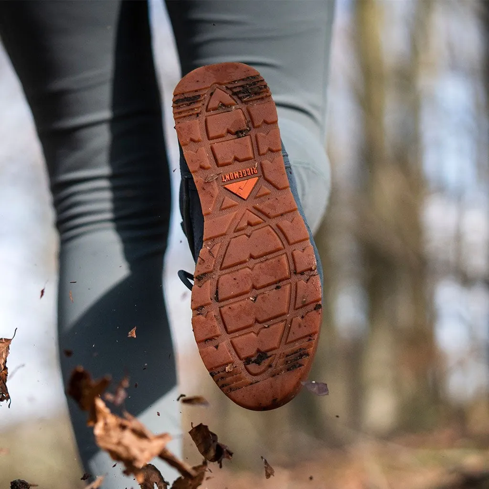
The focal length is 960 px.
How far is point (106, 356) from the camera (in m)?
0.815
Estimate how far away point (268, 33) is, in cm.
86.8
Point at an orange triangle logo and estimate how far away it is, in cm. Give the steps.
Position in the image: (242, 187)
Endpoints: (229, 191), (258, 180)
Apparent size = sqrt((258 - 229)^2 + (191 - 180)^2) = 31 px
True size: about 2.5 cm
Depth = focal length * true size / apparent size = 960 * 2.5 / 31 = 77.4 cm
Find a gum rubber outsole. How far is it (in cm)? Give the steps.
Position in the image: (246, 241)
Endpoints: (222, 65), (271, 407)
Apparent size = sqrt((271 - 222)^2 + (407 - 65)^2) = 345 px
True size: about 28.0 cm
Depth = focal length * true size / apparent size = 960 * 28.0 / 345 = 77.9 cm
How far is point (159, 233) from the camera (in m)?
0.886
